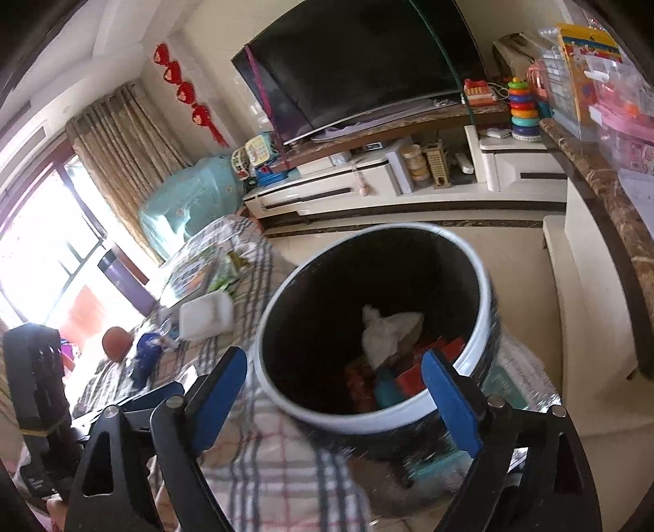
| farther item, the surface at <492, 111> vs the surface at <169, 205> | The surface at <169, 205> |
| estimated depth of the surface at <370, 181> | 1.097 metres |
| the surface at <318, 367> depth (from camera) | 0.269 metres |
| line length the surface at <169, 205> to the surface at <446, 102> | 1.980 metres |
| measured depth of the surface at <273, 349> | 0.222 metres |
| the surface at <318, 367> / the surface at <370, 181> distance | 1.016 metres |
